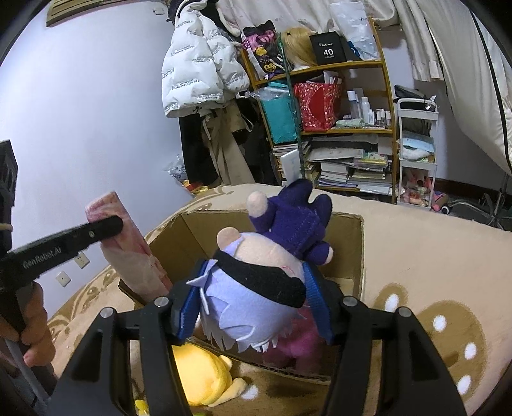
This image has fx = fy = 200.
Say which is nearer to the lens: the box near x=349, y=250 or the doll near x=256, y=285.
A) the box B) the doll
B
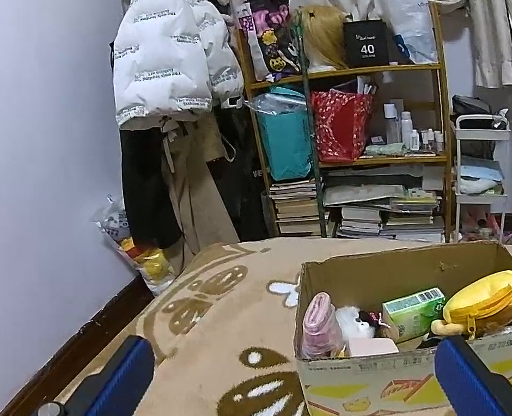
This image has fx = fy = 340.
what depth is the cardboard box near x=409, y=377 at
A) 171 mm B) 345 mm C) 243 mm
C
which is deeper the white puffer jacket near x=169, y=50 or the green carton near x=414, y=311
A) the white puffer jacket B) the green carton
A
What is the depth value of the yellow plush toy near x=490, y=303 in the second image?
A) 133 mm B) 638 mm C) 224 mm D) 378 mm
C
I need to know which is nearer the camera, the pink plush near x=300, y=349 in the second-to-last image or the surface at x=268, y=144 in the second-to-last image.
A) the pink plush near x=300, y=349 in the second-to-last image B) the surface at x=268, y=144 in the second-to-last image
A
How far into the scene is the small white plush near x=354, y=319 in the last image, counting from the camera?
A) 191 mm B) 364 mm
B
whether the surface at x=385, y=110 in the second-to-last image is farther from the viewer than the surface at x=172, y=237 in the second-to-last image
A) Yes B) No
A
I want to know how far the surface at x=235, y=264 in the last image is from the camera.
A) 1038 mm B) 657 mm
B
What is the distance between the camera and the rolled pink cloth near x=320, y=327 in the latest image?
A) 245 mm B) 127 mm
A
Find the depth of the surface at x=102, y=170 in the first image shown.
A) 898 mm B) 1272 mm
A
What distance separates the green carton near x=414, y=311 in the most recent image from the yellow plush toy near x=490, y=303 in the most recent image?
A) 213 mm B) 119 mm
B
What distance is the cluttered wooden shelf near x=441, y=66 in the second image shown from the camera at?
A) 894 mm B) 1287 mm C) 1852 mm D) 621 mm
A
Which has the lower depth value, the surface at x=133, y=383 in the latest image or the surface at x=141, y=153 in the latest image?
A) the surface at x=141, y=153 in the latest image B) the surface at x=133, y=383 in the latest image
B
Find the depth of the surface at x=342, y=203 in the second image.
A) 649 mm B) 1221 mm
B
